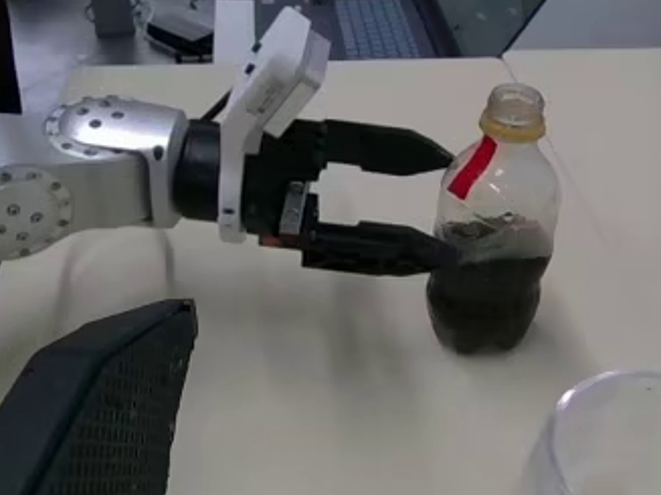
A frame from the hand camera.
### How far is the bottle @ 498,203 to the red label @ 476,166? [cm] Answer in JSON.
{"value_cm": 2.1}

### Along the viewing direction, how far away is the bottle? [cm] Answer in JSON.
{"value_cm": 39.3}

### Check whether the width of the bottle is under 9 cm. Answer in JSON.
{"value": true}

